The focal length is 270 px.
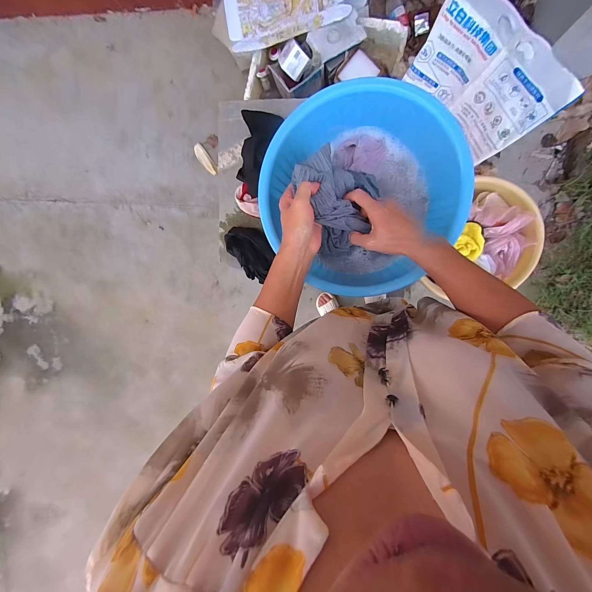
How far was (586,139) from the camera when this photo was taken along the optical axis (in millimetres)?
1230

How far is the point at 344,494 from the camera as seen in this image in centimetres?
18.3

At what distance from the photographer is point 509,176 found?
4.470 feet

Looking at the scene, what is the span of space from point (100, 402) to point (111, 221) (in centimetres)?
128.1

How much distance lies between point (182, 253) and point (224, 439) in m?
1.577

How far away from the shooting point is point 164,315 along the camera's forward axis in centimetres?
165.4

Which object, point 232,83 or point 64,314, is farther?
point 64,314

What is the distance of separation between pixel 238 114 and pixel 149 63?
91.5 centimetres

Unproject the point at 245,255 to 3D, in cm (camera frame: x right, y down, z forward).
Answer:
(-19.1, -15.4, 102.8)

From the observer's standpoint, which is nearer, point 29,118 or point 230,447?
point 230,447

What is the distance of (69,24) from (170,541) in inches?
91.88

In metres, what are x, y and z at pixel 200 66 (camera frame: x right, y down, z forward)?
(-0.509, -1.226, 1.459)

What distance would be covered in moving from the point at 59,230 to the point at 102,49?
3.440 ft

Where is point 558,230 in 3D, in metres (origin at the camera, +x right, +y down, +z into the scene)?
(1.307, -0.327, 1.362)

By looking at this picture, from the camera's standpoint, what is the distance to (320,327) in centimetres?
35.2

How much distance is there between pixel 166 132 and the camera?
1.529 m

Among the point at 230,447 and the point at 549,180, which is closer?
the point at 230,447

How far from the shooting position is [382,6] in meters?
1.272

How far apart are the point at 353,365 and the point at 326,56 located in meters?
1.220

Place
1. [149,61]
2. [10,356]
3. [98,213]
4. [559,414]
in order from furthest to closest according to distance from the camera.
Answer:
[10,356], [98,213], [149,61], [559,414]

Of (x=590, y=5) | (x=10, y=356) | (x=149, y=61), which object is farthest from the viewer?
(x=10, y=356)

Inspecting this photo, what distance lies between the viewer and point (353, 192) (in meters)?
0.455

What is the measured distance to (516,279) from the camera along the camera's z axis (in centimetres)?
89.6
